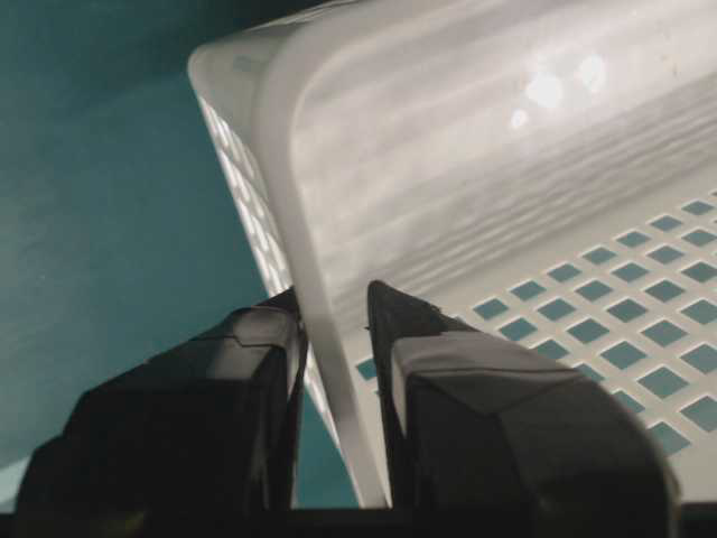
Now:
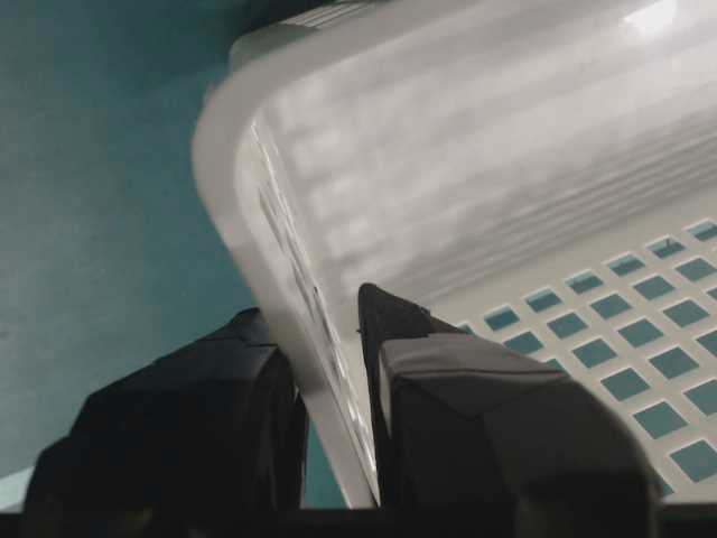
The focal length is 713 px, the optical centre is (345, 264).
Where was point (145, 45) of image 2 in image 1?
[88, 63]
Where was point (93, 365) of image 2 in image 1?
[37, 377]
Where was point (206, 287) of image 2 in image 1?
[148, 293]
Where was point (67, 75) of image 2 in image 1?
[14, 91]
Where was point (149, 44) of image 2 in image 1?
[92, 62]
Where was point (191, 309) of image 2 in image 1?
[133, 316]
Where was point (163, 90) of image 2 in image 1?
[105, 104]
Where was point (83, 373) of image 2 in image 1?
[27, 385]
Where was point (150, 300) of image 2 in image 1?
[93, 308]
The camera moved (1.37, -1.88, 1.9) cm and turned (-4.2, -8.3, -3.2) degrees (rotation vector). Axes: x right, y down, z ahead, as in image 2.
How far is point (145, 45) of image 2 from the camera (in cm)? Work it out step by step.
Match in image 1: (88, 63)
Lens distortion: small
Without the rotation = (88, 63) rotated by (4.2, 8.3, 3.2) degrees = (208, 3)
Disparity in x = 208 - 145 = 63 px
Pixels from centre = 208 - 345 = -137 px
Depth = (focal length * move right - pixels from centre * move ahead) / disparity = (713 * 1.37 - (-137) * 1.9) / 63 = (976.81 - (-260.3)) / 63 = 1237.11 / 63 = 19.6 cm
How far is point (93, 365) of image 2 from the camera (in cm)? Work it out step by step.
Match in image 1: (37, 377)
Lens distortion: small
Without the rotation = (37, 377) rotated by (4.2, 8.3, 3.2) degrees = (151, 306)
Disparity in y = 306 - 365 = -59 px
Pixels from centre = 306 - 264 = 42 px
Depth = (focal length * move down - pixels from centre * move ahead) / disparity = (713 * (-1.88) - 42 * 1.9) / (-59) = (-1340.44 - 79.8) / (-59) = -1420.24 / (-59) = 24.1 cm
